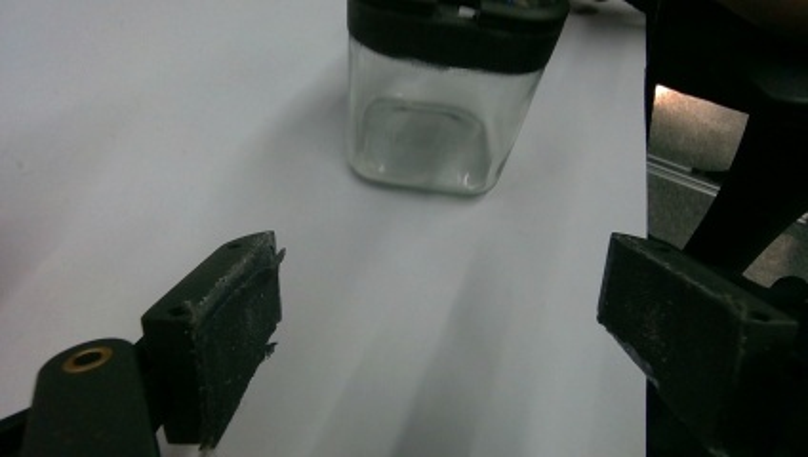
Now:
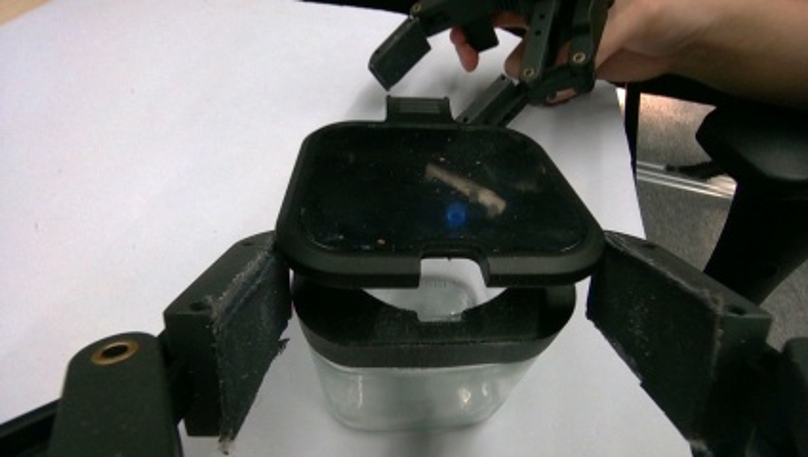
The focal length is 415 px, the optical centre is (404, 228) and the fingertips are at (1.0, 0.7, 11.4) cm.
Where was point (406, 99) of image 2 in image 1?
out of view
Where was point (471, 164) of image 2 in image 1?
out of view
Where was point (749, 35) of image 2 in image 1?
out of view
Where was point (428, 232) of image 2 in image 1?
out of view
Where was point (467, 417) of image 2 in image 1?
[468, 188]
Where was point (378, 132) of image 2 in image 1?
out of view
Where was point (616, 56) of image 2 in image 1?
out of view
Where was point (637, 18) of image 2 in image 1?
out of view
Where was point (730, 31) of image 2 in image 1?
out of view
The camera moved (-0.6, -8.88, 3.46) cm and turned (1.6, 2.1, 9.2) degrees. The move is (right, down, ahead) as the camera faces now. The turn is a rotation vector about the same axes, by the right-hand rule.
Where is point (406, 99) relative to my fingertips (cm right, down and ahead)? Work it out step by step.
Same point in image 1: out of view, so can't triangulate
Estimated depth: about 14.0 cm
Right of the camera = (x - centre x) * depth / focal length = (406 - 404) * 14.0 / 415 = 0.1 cm
Down from the camera = (y - centre y) * depth / focal length = (99 - 228) * 14.0 / 415 = -4.4 cm
From the fingertips = (right, down, depth) - fingertips = (0.1, -4.4, 14.0) - (1.0, 0.7, 11.4) = (-0.9, -5.1, 2.6) cm
Is that point where the fingertips would close? no
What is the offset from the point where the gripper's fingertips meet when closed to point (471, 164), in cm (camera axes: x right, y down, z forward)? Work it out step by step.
Same point in image 1: out of view, so can't triangulate
Estimated depth: about 10.4 cm
Right of the camera = (x - centre x) * depth / focal length = (471 - 404) * 10.4 / 415 = 1.7 cm
Down from the camera = (y - centre y) * depth / focal length = (164 - 228) * 10.4 / 415 = -1.6 cm
From the fingertips = (right, down, depth) - fingertips = (1.7, -1.6, 10.4) - (1.0, 0.7, 11.4) = (0.7, -2.3, -1.0) cm
Is that point where the fingertips would close? no
